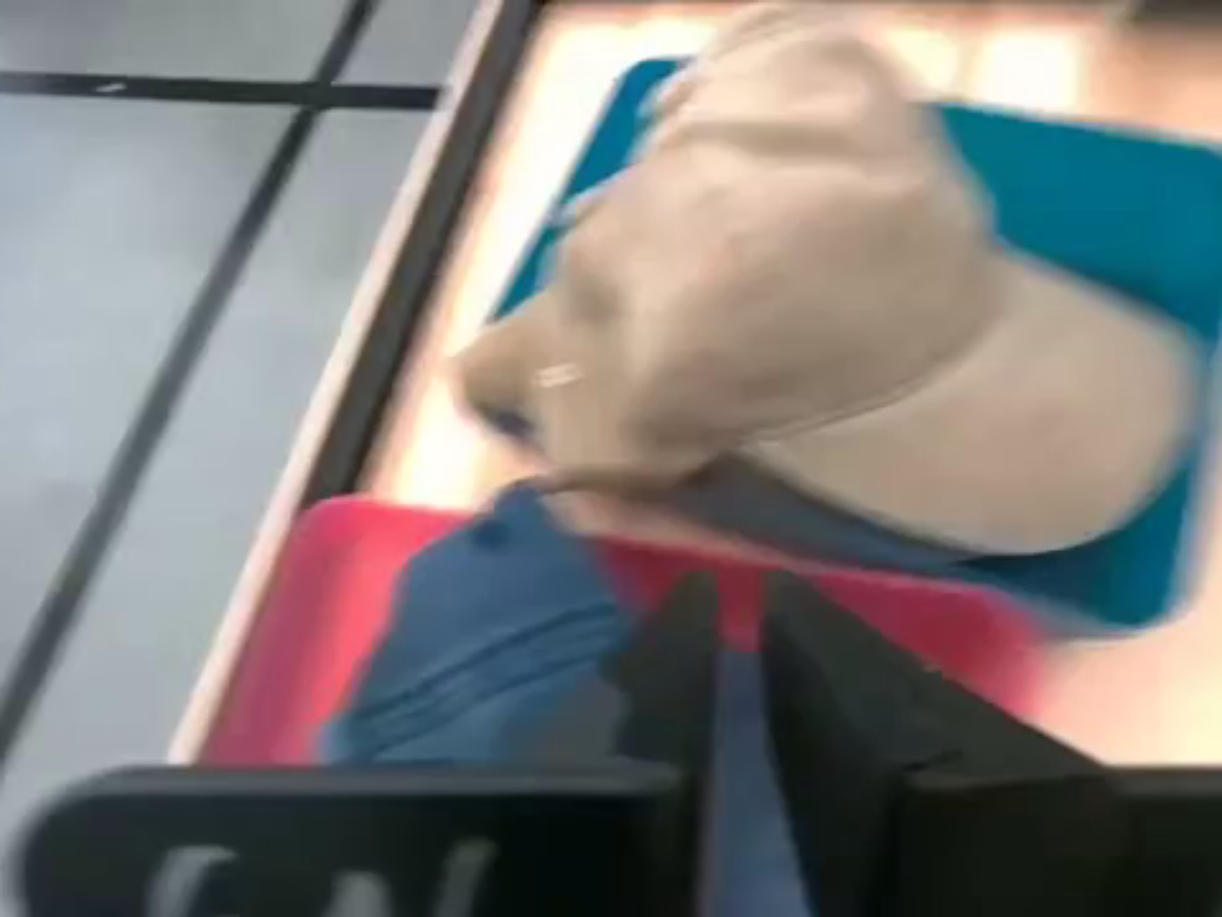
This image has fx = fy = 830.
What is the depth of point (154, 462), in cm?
150.4
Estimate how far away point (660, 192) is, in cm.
22.6
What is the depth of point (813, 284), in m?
0.229
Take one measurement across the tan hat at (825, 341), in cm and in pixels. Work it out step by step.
Physical span ≈ 18.3 cm
Opposite edges: (612, 178), (1083, 538)
Apparent span = sqrt((1083 - 612)^2 + (538 - 178)^2) = 593 px
